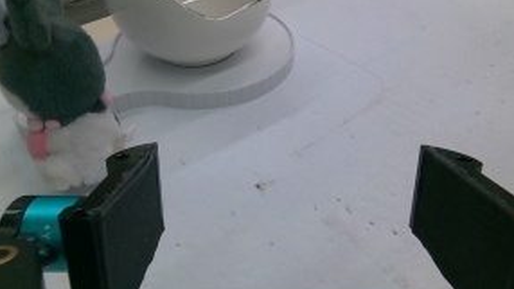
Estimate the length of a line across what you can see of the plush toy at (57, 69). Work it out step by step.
Actual span ≈ 5.6 cm
Edge pixels: (2, 93), (98, 52)
Span in pixels = √((98 − 2)² + (93 − 52)²) = 104 px
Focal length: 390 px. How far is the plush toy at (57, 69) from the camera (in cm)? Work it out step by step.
Depth = focal length × actual span / span in pixels = 390 × 5.6 / 104 = 21.0 cm
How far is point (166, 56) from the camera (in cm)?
30.9
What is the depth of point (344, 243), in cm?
22.9
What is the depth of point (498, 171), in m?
0.269
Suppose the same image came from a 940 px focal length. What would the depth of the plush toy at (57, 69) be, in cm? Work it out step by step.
Depth = focal length × actual span / span in pixels = 940 × 5.6 / 104 = 50.6 cm
